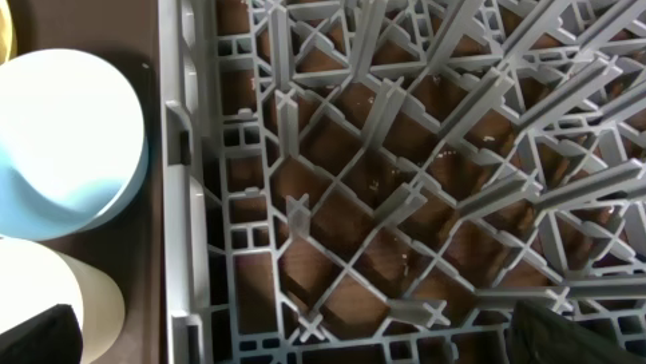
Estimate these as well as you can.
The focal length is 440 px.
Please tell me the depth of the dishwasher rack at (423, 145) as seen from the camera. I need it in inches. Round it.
It's 12 in away.
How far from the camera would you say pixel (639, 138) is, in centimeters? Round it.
It's about 30 cm away.
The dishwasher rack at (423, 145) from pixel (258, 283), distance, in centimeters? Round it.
They're about 14 cm apart.
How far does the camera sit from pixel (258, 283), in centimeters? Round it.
About 26 cm from the camera.
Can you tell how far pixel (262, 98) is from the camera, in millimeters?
The depth is 289 mm.
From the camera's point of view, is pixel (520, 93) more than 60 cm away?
no
